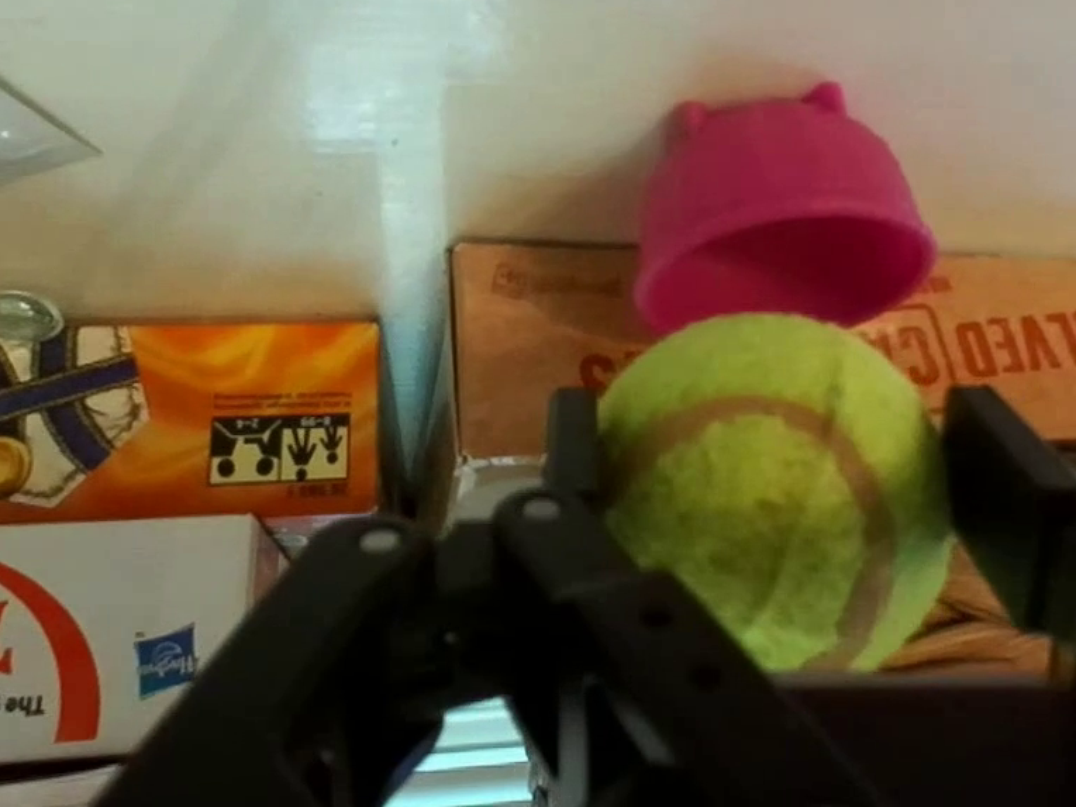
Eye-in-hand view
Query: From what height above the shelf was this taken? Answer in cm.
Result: 12.3 centimetres
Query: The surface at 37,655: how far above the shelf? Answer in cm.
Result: 8.3 centimetres
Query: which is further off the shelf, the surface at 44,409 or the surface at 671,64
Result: the surface at 44,409
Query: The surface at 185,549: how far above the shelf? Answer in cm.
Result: 6.2 centimetres
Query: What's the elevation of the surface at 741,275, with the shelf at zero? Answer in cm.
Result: 2.3 centimetres
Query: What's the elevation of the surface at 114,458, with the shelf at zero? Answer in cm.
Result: 3.7 centimetres
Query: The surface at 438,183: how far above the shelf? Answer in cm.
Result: 0.0 centimetres
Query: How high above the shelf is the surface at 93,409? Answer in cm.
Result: 2.4 centimetres
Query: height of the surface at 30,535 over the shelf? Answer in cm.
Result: 5.7 centimetres
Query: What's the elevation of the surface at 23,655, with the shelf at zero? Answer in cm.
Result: 8.3 centimetres
